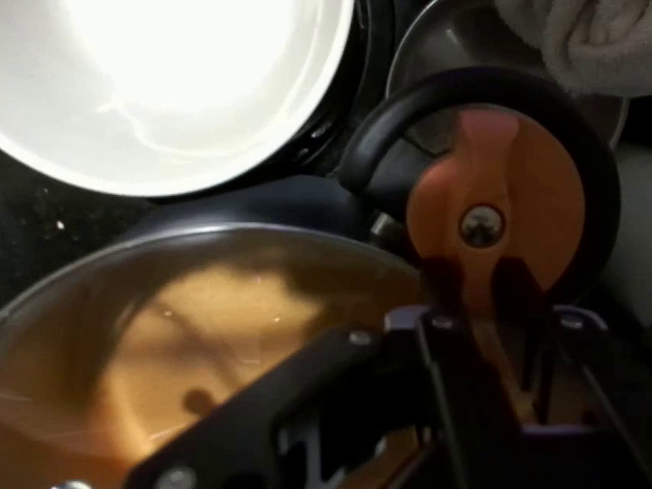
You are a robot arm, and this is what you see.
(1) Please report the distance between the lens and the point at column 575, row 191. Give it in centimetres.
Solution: 15.3
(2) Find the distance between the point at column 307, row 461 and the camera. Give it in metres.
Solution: 0.106
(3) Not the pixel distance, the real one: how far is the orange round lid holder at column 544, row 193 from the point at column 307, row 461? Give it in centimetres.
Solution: 9.5
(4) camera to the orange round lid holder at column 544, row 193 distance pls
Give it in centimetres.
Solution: 15.4
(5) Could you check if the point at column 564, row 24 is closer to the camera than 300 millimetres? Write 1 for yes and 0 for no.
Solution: 1
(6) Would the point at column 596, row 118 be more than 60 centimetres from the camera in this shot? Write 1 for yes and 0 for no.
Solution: 0
